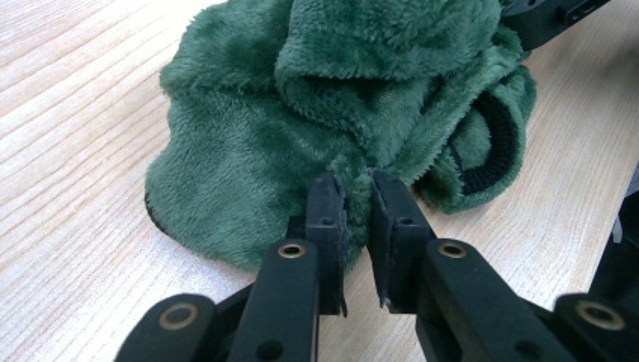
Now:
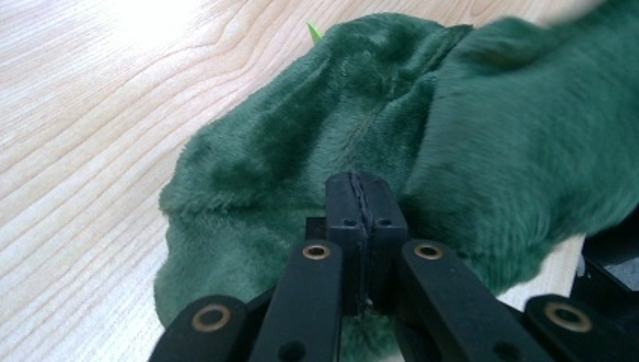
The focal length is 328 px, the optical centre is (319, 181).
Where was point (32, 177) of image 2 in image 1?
[30, 74]
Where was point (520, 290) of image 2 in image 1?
[551, 229]
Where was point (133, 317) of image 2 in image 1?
[125, 218]
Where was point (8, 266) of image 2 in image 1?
[1, 157]
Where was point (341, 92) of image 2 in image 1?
out of view
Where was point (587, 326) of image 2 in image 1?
on the gripper
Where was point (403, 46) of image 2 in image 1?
out of view
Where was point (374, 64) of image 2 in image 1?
out of view
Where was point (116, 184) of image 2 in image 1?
[116, 88]
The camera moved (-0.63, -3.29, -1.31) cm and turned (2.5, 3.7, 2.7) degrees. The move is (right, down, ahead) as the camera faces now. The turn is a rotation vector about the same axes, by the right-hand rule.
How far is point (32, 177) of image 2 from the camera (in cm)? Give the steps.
In image 1: (30, 74)
Lens distortion: small
Corrected for the turn = (30, 74) rotated by (-2.5, -3.7, -2.7) degrees = (-11, 98)
Disparity in y = 98 - 177 = -79 px
Pixels from centre = 98 - 181 = -83 px
Depth = (focal length × move down - pixels from centre × move ahead) / disparity = (328 × (-3.29) - (-83) × (-1.31)) / (-79) = (-1079.12 - 108.73) / (-79) = -1187.85 / (-79) = 15.0 cm
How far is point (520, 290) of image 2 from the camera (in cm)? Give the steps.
In image 1: (551, 229)
Lens distortion: small
Corrected for the turn = (551, 229) rotated by (-2.5, -3.7, -2.7) degrees = (524, 231)
Disparity in y = 231 - 290 = -59 px
Pixels from centre = 231 - 181 = 50 px
Depth = (focal length × move down - pixels from centre × move ahead) / disparity = (328 × (-3.29) - 50 × (-1.31)) / (-59) = (-1079.12 - (-65.5)) / (-59) = -1013.62 / (-59) = 17.2 cm
